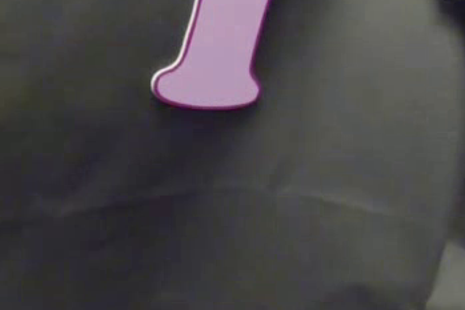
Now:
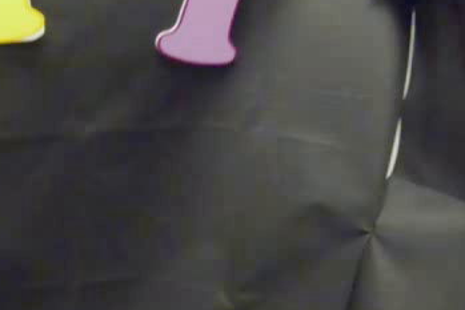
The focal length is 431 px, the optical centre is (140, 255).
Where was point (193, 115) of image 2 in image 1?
[203, 175]
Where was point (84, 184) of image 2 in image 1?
[66, 273]
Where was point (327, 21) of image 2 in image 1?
[378, 45]
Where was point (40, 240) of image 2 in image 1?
out of view
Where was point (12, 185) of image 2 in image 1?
out of view
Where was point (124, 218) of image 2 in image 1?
[120, 308]
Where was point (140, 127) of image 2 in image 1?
[133, 199]
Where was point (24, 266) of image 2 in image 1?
out of view
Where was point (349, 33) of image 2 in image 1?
[406, 62]
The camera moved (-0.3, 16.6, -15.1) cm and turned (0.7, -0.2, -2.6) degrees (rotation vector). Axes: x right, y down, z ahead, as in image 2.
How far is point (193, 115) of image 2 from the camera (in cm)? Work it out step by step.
Match in image 1: (203, 175)
Lens distortion: too large to triangulate
Estimated depth ≈ 66.6 cm
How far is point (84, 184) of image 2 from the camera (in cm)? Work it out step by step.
Match in image 1: (66, 273)
Lens distortion: too large to triangulate
Estimated depth ≈ 70.4 cm
